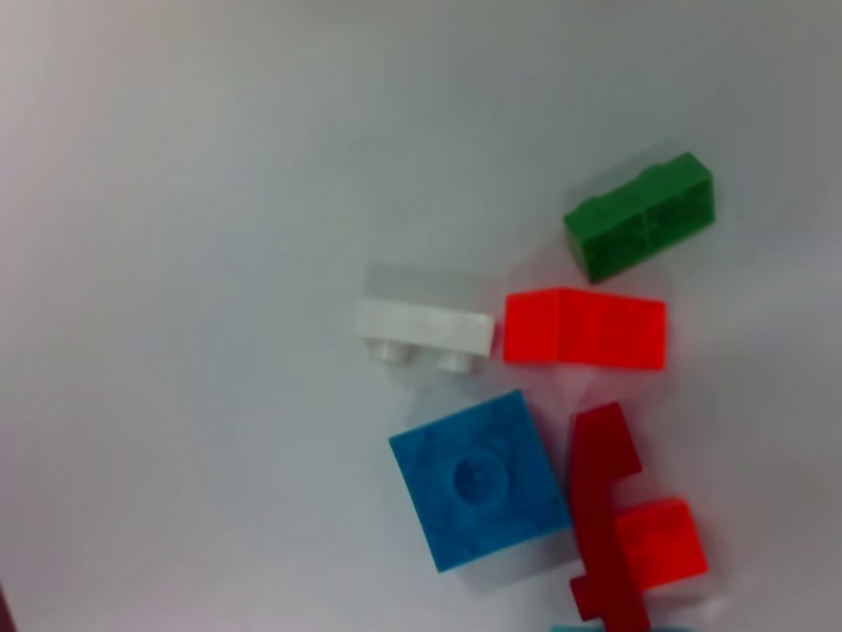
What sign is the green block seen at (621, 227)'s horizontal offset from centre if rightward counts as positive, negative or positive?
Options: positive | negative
positive
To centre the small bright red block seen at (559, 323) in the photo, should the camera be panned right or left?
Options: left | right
right
